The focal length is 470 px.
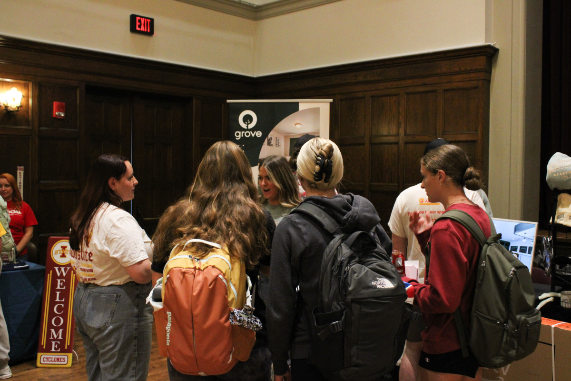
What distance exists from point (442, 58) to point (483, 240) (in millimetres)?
4225

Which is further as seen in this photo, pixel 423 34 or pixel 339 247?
pixel 423 34

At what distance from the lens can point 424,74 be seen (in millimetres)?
5625

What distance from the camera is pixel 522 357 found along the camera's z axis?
1768 mm

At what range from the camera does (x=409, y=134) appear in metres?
5.77

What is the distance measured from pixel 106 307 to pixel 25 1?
14.9 feet

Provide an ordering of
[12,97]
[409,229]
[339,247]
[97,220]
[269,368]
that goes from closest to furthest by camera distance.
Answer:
[339,247]
[269,368]
[97,220]
[409,229]
[12,97]

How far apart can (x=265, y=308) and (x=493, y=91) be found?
465 centimetres

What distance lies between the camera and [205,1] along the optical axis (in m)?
6.58

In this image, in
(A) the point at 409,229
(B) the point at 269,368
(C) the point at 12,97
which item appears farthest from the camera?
(C) the point at 12,97

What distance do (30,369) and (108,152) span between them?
122 inches

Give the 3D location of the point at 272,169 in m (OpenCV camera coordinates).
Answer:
(-0.08, -0.13, 2.79)

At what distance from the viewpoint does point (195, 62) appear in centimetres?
658

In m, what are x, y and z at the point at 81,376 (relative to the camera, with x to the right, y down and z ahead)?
(-1.56, 1.42, 3.57)

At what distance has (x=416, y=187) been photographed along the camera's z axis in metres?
2.85

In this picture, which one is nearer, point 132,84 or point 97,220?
point 97,220

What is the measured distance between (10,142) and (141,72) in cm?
179

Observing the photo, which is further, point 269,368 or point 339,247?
point 269,368

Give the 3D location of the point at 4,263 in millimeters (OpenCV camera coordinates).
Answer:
(-2302, 593, 3828)

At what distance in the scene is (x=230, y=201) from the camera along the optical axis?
1.69 metres

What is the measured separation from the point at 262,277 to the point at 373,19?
5042mm

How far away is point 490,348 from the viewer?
1.73 metres

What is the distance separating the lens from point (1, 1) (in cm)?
505
